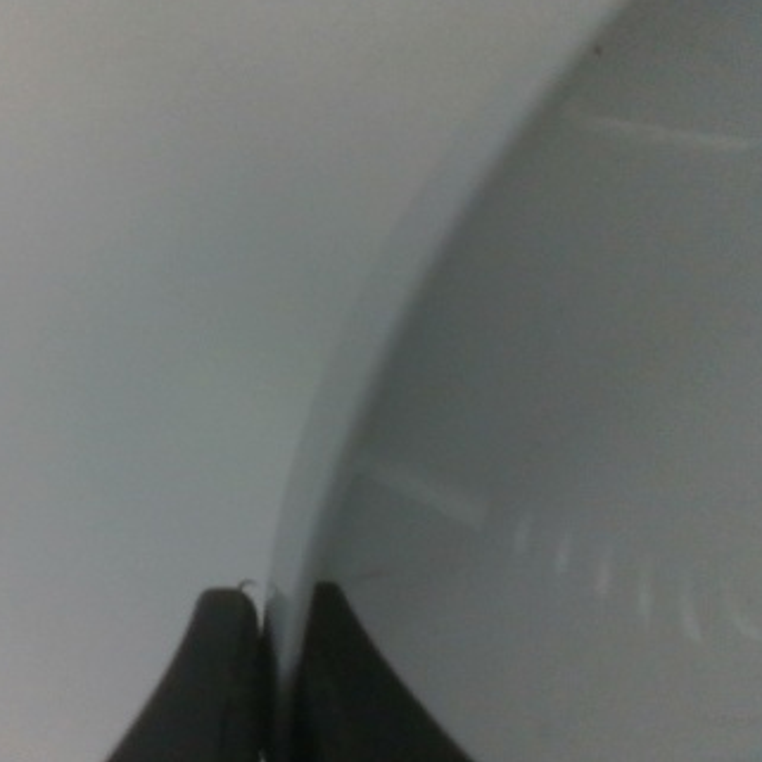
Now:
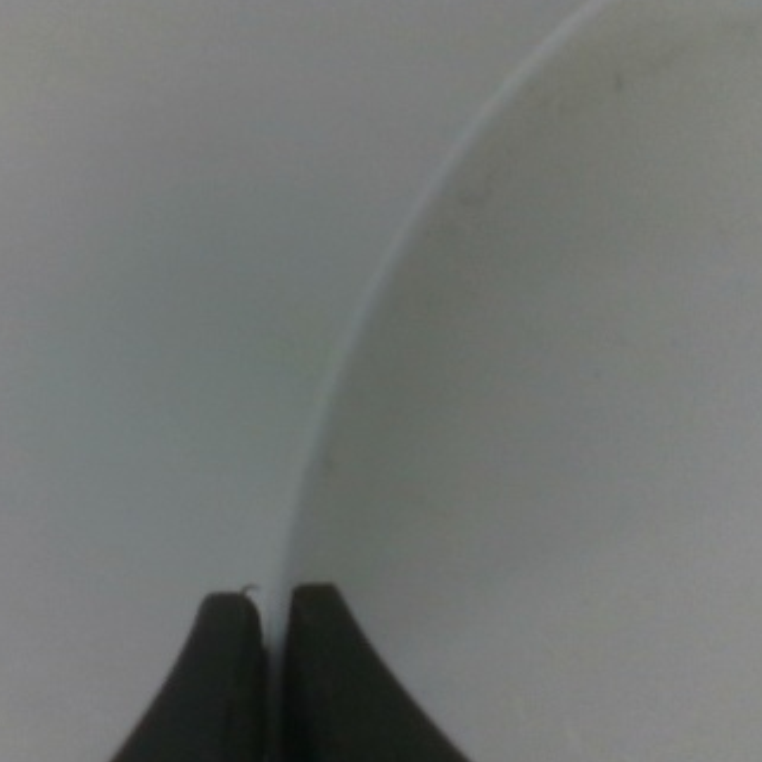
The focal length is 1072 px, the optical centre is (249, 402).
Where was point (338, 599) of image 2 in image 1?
on the gripper
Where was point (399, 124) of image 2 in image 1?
out of view
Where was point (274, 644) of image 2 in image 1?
on the gripper
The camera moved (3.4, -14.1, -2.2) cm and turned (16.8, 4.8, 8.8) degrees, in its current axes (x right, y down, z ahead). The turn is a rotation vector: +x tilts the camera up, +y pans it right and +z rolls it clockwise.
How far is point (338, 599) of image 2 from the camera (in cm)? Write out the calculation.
Match in image 1: it moves with the camera, so can't triangulate
Estimated depth ≈ 11.3 cm
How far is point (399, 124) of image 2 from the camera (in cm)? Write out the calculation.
Match in image 1: out of view, so can't triangulate
Estimated depth ≈ 27.0 cm
